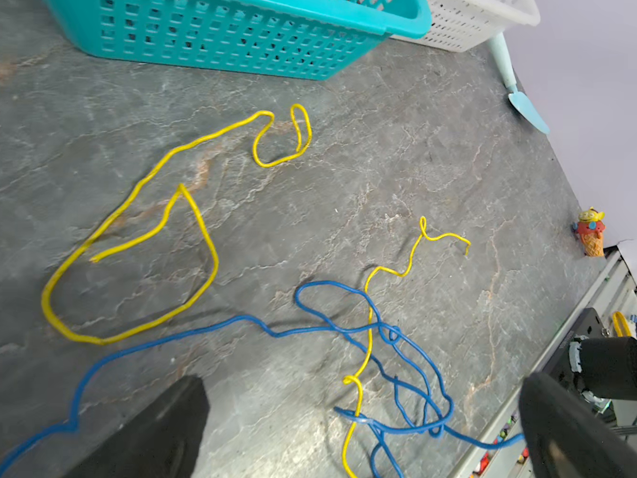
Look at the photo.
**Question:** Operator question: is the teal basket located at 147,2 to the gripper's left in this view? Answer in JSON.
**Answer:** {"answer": true}

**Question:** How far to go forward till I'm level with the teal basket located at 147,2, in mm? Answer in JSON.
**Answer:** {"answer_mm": 133}

